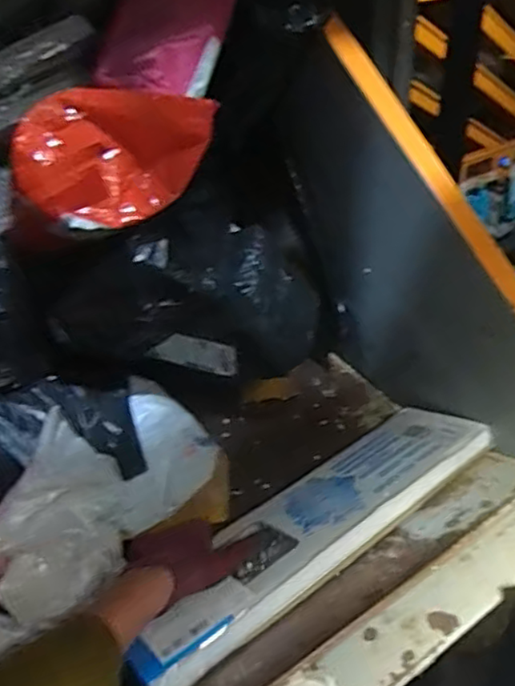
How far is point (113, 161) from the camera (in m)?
0.566
